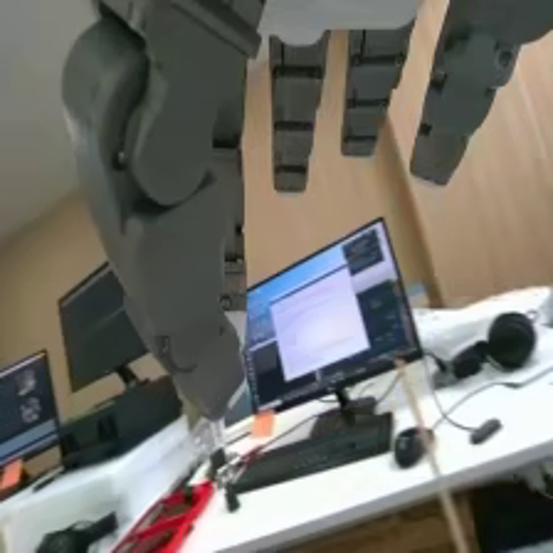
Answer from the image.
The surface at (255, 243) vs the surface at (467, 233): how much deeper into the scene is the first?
2.3 feet
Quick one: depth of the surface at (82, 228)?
9.2 feet
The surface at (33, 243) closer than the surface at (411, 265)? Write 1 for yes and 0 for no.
0
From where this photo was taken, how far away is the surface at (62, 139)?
9.1 feet
